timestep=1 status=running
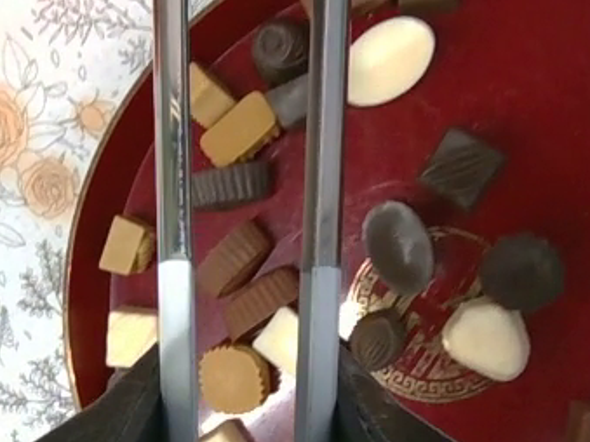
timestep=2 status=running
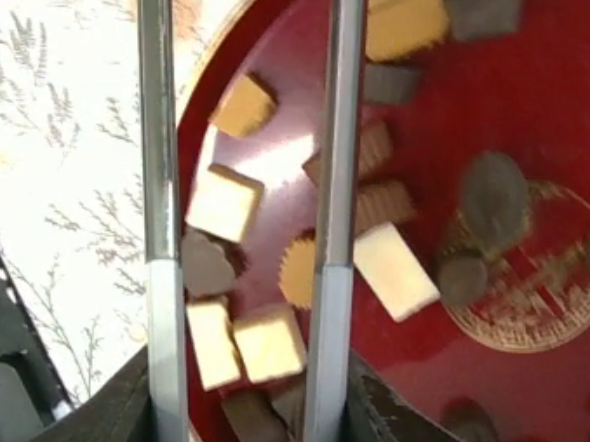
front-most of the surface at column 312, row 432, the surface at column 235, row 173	surface at column 312, row 432
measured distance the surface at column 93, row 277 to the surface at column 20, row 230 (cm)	4
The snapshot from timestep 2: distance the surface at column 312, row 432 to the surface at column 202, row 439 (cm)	21
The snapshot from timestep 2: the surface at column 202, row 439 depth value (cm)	31
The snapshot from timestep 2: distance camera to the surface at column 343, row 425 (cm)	11
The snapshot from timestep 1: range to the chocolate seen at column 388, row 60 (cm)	29
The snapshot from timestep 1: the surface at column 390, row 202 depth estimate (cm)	29
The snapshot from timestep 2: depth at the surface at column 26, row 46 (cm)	32
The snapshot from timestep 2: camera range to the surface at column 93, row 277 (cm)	33
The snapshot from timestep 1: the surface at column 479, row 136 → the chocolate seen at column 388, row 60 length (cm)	5
